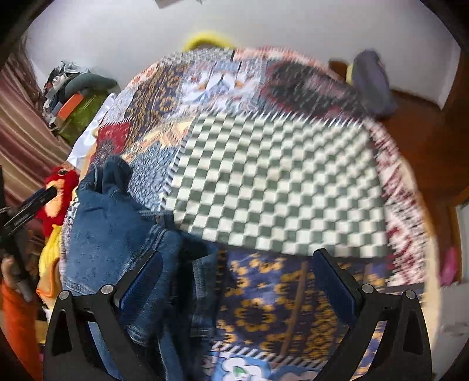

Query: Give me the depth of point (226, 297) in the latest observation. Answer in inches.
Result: 7.1 in
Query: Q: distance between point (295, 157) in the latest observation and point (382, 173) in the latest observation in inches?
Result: 5.0 in
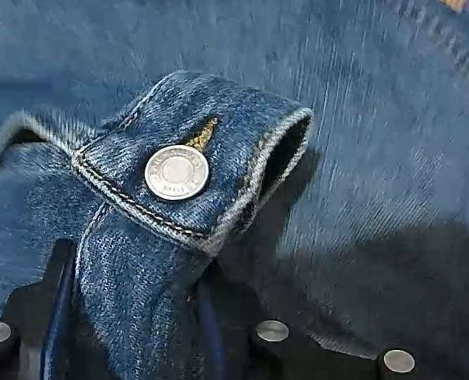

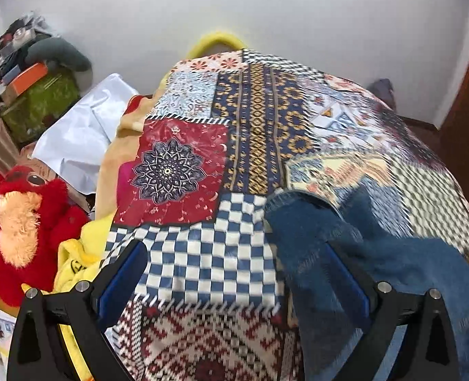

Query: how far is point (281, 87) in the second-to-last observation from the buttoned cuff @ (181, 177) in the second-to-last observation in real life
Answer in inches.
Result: 2.7 in
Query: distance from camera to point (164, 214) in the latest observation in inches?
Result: 10.9 in
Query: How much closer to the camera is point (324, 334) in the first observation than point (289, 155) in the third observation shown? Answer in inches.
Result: 7.9 in
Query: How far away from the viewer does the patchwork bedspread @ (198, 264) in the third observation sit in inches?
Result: 8.9 in
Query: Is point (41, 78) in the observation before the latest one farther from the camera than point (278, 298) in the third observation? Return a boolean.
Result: false
